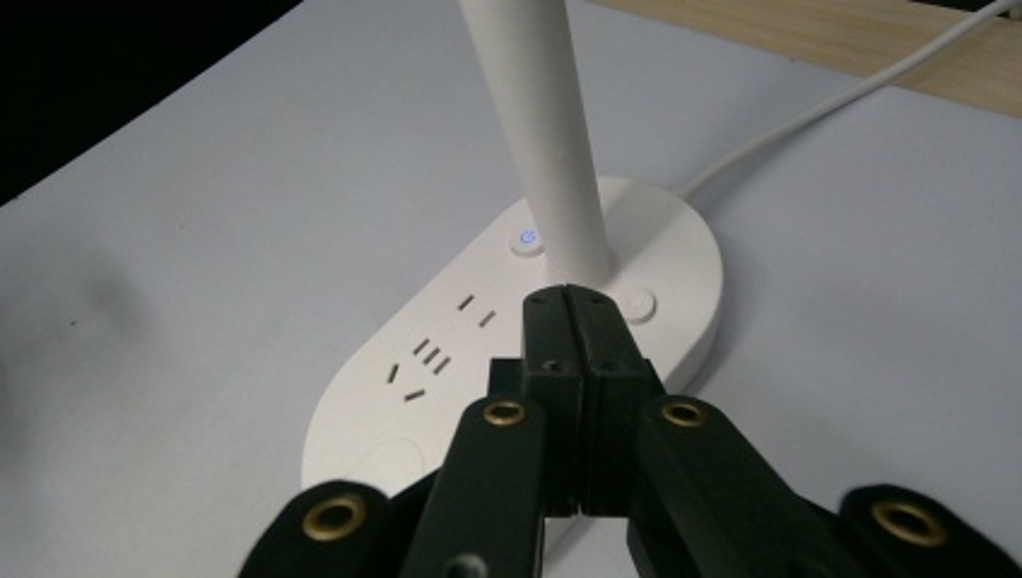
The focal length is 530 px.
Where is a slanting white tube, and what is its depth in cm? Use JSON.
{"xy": [519, 30], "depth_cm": 11.1}
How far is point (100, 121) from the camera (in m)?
0.459
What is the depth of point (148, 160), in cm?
38.9
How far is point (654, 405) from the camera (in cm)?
7.1
